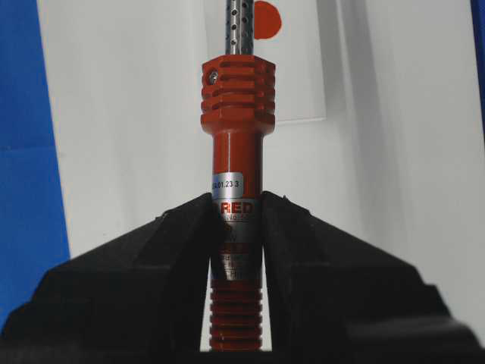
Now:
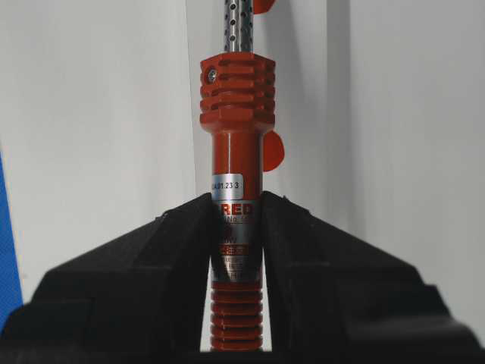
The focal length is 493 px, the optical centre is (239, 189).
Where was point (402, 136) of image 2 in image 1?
[383, 21]
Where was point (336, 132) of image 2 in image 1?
[326, 20]
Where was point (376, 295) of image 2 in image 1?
on the gripper
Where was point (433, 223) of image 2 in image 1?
[419, 96]
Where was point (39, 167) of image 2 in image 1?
[75, 62]
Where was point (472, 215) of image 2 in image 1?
[453, 88]
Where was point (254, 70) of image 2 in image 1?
moved
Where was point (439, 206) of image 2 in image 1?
[423, 81]
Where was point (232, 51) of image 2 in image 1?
moved
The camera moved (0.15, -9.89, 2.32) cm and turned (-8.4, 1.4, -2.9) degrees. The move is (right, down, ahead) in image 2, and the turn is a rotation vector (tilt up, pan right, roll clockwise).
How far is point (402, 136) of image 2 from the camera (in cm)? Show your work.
In image 1: (383, 21)
Lens distortion: small
Corrected for the turn = (383, 21) rotated by (8.4, -1.4, 2.9) degrees = (389, -55)
Shift in y = -55 - 136 = -191 px
Pixels from centre = -55 - 189 = -244 px
Depth = (focal length * move down - pixels from centre * move ahead) / shift = (493 * (-9.89) - (-244) * 2.32) / (-191) = (-4875.77 - (-566.08)) / (-191) = -4309.69 / (-191) = 22.6 cm
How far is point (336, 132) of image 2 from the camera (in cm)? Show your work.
In image 1: (326, 20)
Lens distortion: small
Corrected for the turn = (326, 20) rotated by (8.4, -1.4, 2.9) degrees = (330, -60)
Shift in y = -60 - 132 = -192 px
Pixels from centre = -60 - 189 = -249 px
Depth = (focal length * move down - pixels from centre * move ahead) / shift = (493 * (-9.89) - (-249) * 2.32) / (-192) = (-4875.77 - (-577.68)) / (-192) = -4298.09 / (-192) = 22.4 cm
